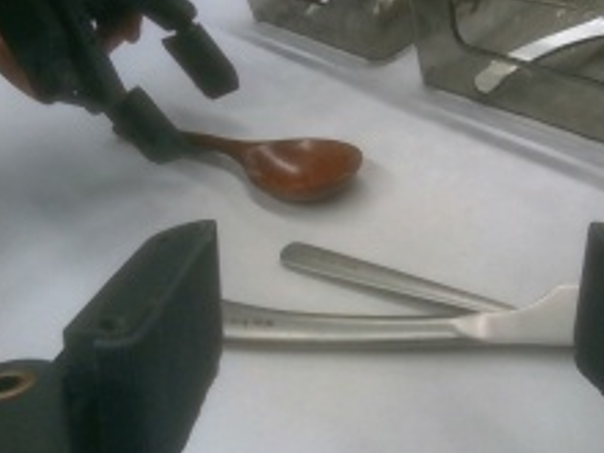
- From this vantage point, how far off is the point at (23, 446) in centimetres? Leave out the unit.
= 5.7
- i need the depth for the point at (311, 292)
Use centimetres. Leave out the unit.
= 23.9
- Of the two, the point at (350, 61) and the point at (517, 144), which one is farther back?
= point at (350, 61)
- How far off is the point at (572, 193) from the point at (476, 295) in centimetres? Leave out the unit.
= 6.5
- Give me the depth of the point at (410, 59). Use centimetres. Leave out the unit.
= 34.8
